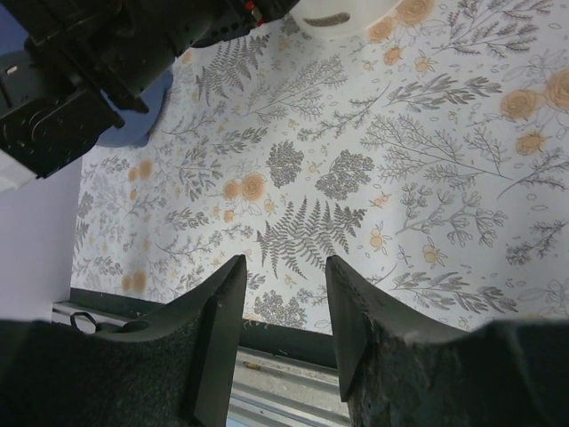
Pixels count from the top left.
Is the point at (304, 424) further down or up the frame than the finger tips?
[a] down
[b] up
[a]
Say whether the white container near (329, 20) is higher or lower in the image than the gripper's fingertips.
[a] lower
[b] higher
[b]
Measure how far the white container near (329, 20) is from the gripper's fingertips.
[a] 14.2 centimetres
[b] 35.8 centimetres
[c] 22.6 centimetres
[b]
